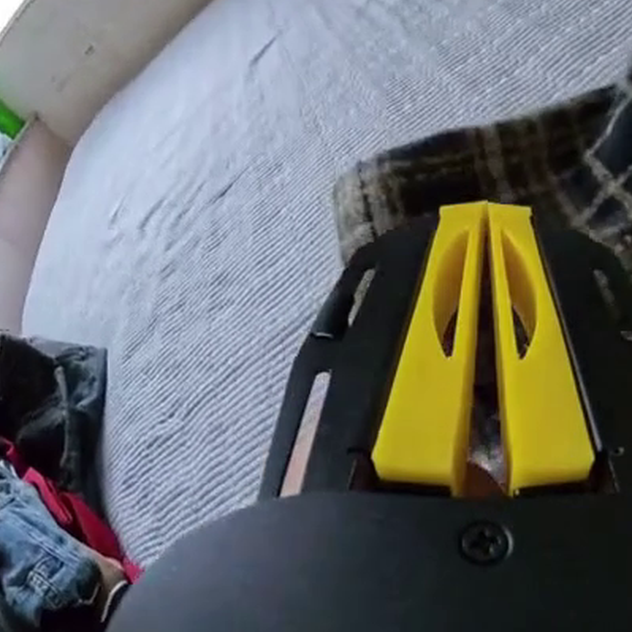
Prompt: In this picture, how far from the camera is pixel [236, 43]? Round it.
Response: From the lens, pixel [236, 43] is about 43 inches away.

Prompt: How far away from the viewer does pixel [583, 182] sit? Round it.
Response: Looking through the camera, pixel [583, 182] is about 10 inches away.

Prompt: If I'm looking through this camera, how far away is pixel [388, 21]? Round it.
Response: Pixel [388, 21] has a depth from the camera of 24 inches.

